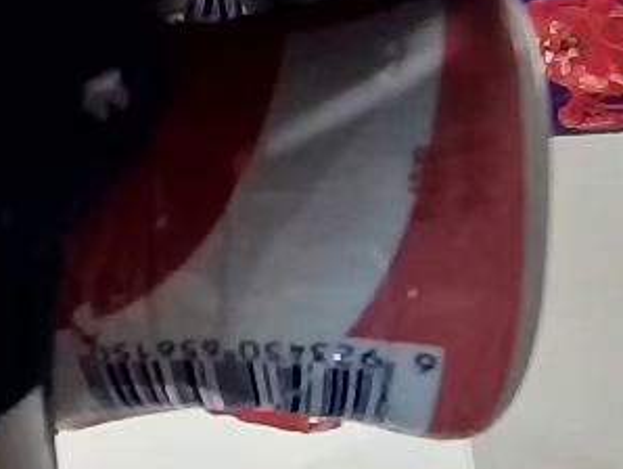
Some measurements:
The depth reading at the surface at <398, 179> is 8 cm.
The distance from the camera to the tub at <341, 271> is 8 cm.
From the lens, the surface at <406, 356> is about 8 cm away.
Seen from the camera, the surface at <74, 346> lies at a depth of 8 cm.
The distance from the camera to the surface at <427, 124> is 8 cm.
